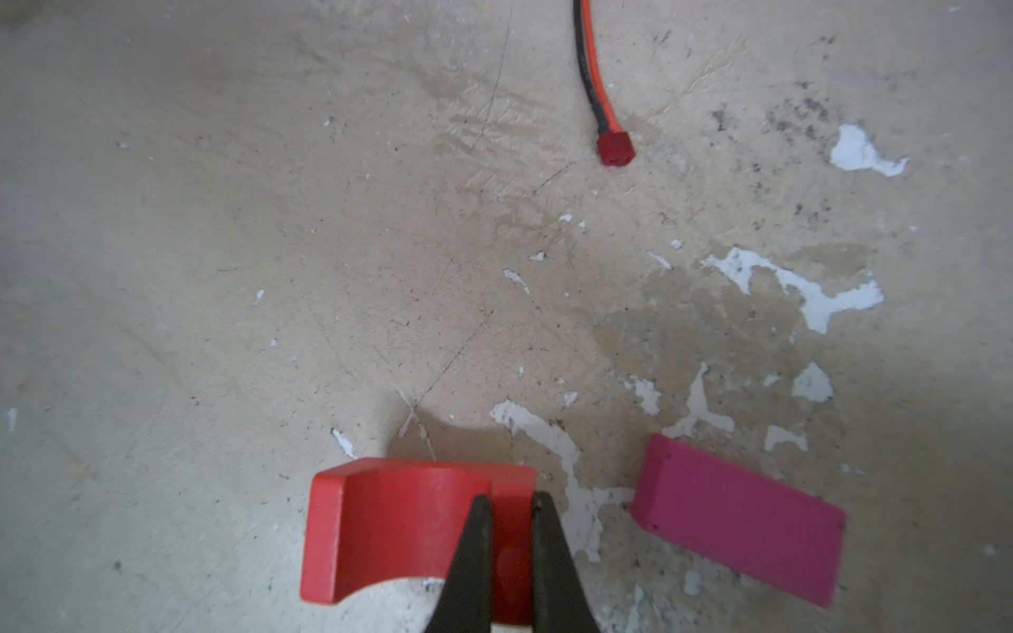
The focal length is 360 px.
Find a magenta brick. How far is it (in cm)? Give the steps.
Location: (740, 536)
Edge pixels: (723, 564), (760, 474)
Size in pixels = sqrt((760 - 723)^2 + (564 - 474)^2) = 97 px
Actual size: about 3.0 cm
Distance = focal length * actual size / size in pixels = 360 * 3.0 / 97 = 11.1 cm
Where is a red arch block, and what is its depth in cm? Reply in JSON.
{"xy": [394, 527], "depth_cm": 10.0}
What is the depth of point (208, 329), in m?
0.144
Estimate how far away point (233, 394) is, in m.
0.139
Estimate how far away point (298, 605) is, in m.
0.126
